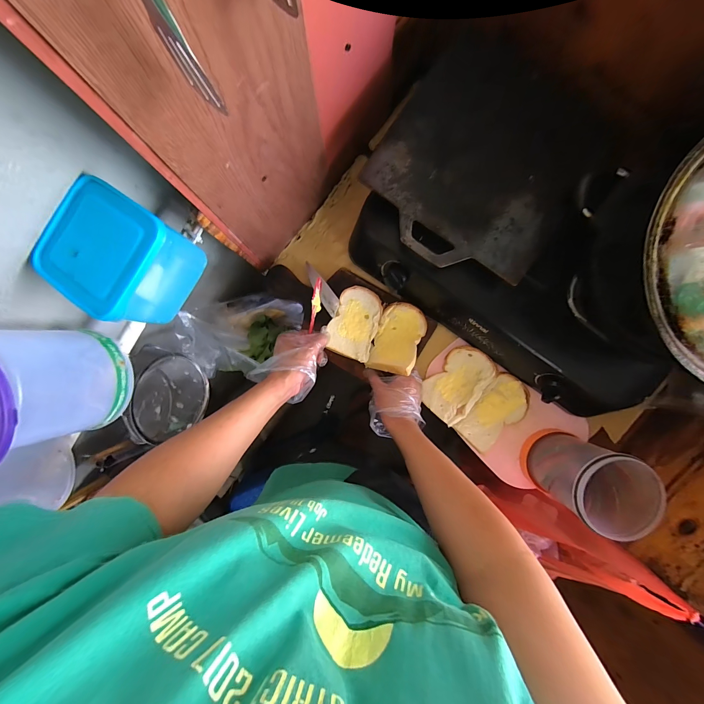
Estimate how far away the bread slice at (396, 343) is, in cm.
57.9
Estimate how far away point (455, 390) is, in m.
0.605
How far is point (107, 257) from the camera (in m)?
0.325
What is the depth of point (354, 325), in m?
0.573
